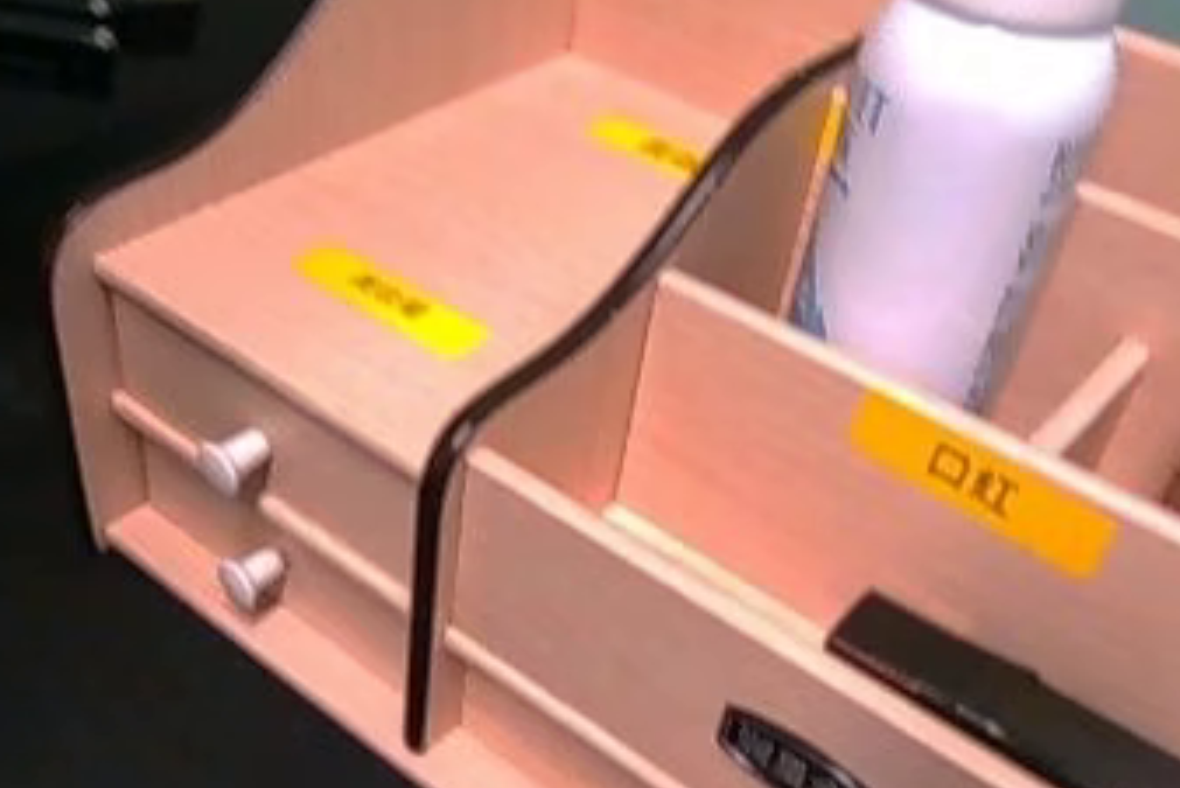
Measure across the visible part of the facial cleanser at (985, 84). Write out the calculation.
Physical span ≈ 4.1 cm
Edges: (870, 39), (1098, 129)
Span in pixels = √((1098 − 870)² + (129 − 39)²) = 245 px
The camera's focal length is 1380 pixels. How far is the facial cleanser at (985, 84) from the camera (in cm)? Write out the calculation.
Depth = focal length × physical span / span in pixels = 1380 × 4.1 / 245 = 23.1 cm
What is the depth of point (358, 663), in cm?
32.7
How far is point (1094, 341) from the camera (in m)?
0.282
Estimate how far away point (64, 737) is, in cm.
31.4
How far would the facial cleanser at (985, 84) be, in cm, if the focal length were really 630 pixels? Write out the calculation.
Depth = focal length × physical span / span in pixels = 630 × 4.1 / 245 = 10.5 cm
